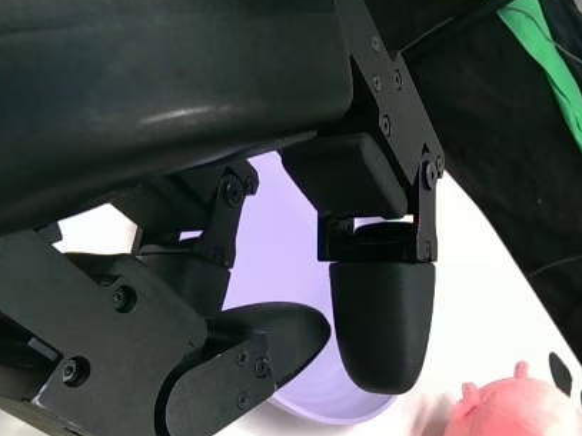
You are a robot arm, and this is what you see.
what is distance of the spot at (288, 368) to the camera 12.5cm
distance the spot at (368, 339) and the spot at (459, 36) 76.8cm
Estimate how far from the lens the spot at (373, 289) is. 13.8cm
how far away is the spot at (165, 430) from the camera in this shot 9.5cm
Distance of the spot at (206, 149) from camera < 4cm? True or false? false
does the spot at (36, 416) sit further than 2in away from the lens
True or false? true
